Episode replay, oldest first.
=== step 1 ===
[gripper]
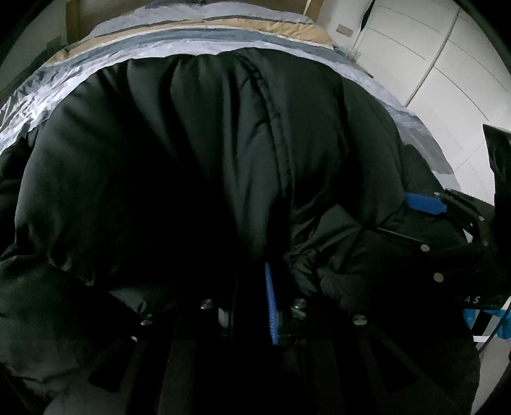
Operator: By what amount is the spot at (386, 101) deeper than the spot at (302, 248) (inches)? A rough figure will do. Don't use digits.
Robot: Twelve inches.
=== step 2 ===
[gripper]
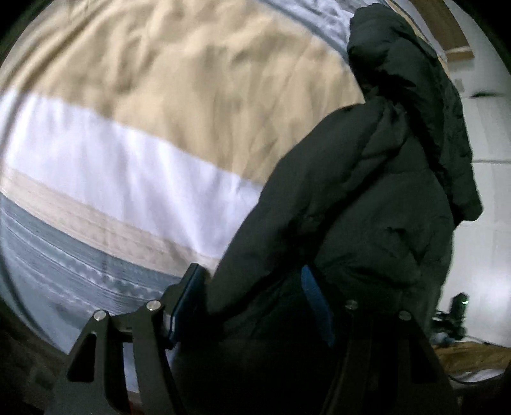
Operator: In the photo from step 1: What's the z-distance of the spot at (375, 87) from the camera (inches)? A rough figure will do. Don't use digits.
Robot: Nineteen inches.
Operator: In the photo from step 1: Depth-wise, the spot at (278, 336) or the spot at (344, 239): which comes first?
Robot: The spot at (278, 336).
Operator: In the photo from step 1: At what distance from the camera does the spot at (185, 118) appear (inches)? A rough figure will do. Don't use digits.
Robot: Four inches.
